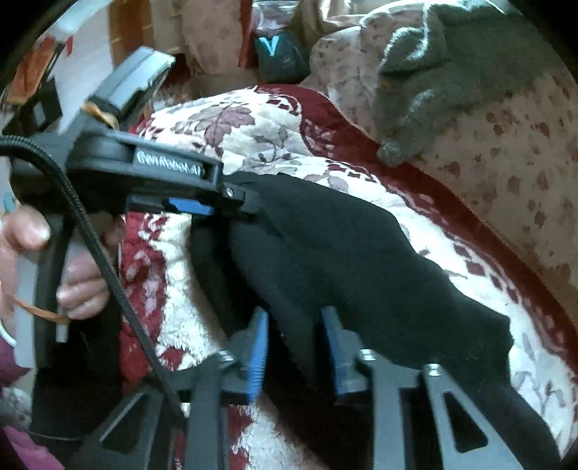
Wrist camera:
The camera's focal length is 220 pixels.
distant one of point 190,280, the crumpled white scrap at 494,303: not found
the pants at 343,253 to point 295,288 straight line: 4.0 cm
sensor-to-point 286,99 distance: 43.3 cm
